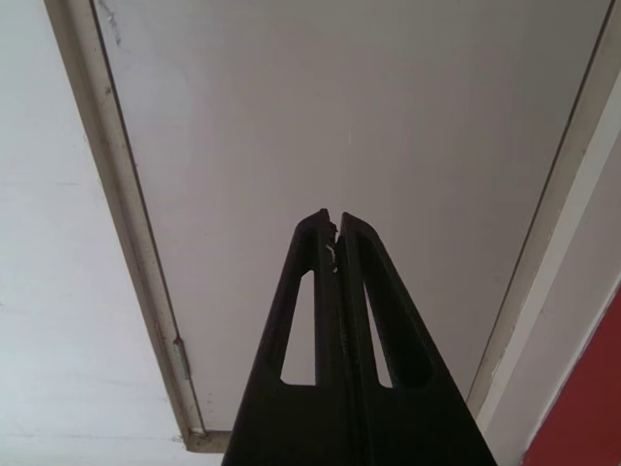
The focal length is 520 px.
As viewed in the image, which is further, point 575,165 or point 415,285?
point 415,285

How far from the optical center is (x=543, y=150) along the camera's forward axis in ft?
2.032

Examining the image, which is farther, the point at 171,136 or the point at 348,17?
the point at 171,136

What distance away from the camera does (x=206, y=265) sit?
28.75 inches

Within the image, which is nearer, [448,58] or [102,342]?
[448,58]

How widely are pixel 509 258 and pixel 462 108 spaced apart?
248mm

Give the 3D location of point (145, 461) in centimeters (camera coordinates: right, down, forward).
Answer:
(-34.0, 47.3, 103.5)

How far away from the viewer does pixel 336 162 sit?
626mm

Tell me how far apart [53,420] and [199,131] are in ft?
2.207

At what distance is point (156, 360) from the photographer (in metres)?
0.816

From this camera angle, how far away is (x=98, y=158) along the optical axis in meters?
0.592

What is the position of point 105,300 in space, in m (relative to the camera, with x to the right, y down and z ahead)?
(-0.294, 0.096, 0.727)

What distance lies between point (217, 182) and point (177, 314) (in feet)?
0.855

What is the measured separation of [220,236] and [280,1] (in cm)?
31.0

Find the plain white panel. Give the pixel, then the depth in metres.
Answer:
(335, 85), 0.566 metres

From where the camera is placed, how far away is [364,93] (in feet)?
1.875

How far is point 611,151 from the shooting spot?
57.8 centimetres

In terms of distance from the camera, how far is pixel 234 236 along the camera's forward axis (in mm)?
697
